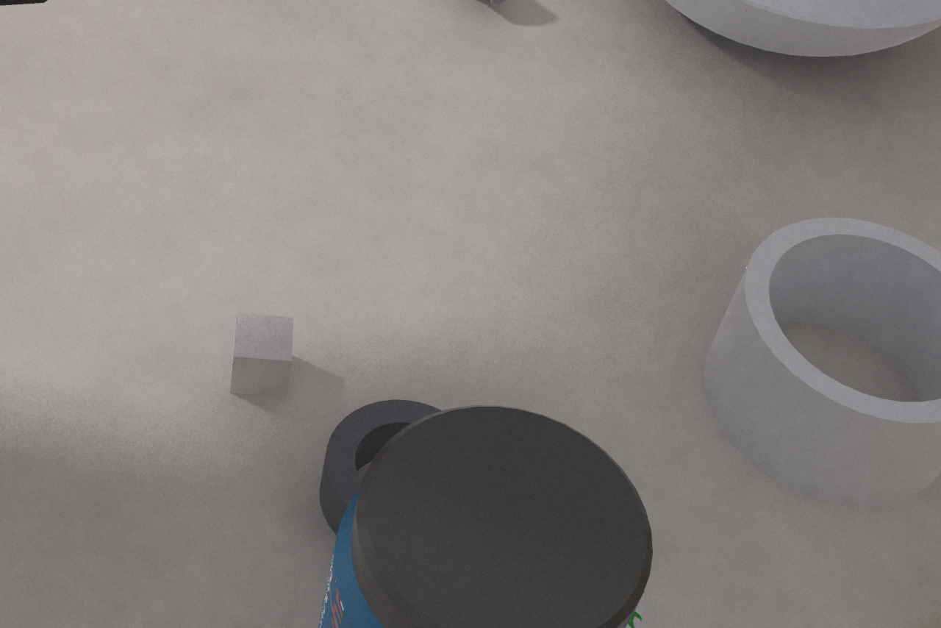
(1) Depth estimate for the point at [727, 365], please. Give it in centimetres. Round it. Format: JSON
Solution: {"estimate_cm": 52}
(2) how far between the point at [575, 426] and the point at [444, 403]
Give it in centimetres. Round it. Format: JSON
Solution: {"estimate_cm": 5}
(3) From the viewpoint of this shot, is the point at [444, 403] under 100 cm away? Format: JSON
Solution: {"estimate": true}
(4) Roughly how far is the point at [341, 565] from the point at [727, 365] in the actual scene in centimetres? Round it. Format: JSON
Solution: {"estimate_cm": 22}
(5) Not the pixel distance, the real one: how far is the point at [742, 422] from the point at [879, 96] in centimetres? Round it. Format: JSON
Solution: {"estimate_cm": 23}
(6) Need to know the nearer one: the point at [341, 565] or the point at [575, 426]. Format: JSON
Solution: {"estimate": "point at [341, 565]"}
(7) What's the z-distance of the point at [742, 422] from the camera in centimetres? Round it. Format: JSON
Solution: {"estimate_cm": 52}
